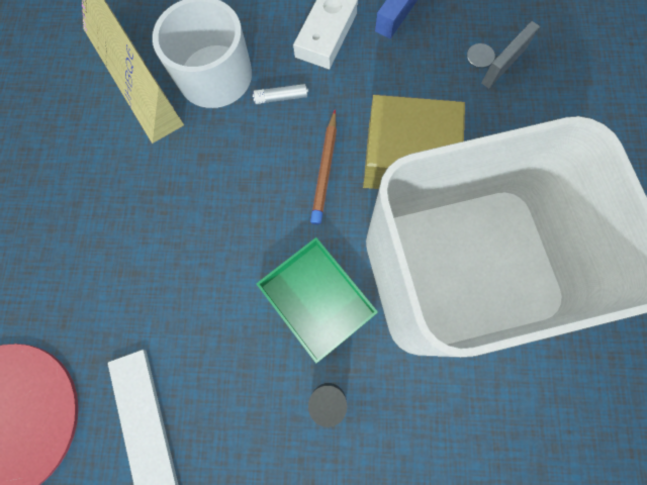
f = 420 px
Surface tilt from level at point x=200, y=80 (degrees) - 89 deg
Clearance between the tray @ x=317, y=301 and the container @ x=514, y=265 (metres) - 0.006m
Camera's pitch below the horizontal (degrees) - 75 deg
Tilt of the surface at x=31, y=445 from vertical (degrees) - 90 deg
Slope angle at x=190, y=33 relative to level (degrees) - 88 deg
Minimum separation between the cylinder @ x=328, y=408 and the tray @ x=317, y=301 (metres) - 0.015m
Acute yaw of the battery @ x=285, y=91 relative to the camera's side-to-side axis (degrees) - 7 deg
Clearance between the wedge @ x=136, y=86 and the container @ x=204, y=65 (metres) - 0.012m
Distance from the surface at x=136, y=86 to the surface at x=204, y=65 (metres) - 0.062m
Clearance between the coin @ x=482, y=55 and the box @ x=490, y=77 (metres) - 0.005m
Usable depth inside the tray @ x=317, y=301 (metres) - 0.014m
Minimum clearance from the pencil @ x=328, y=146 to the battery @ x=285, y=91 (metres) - 0.026m
